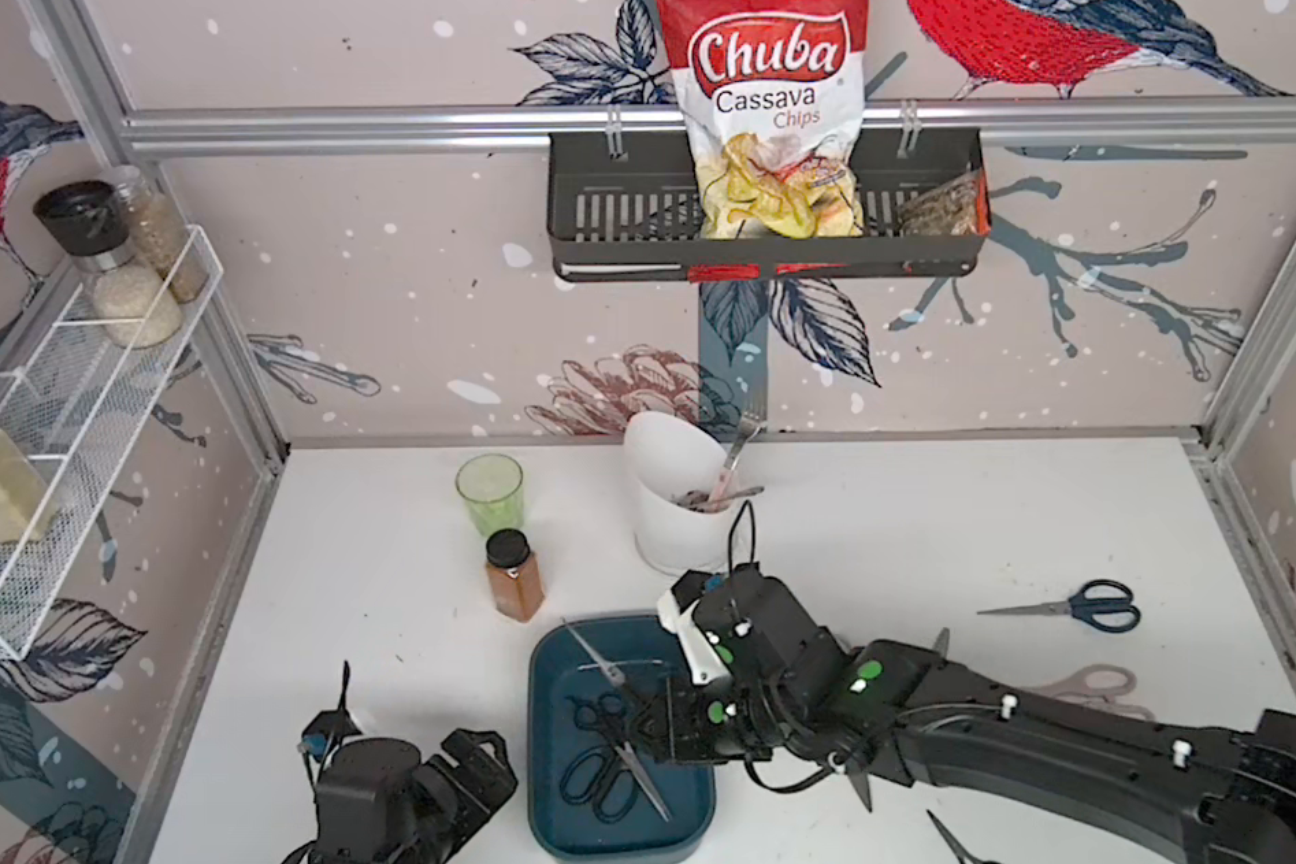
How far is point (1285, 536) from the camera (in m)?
1.147
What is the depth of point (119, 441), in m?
0.794
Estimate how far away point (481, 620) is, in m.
1.072
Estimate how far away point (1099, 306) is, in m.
1.166
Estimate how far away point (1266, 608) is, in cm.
108.8
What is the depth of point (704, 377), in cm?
122.4
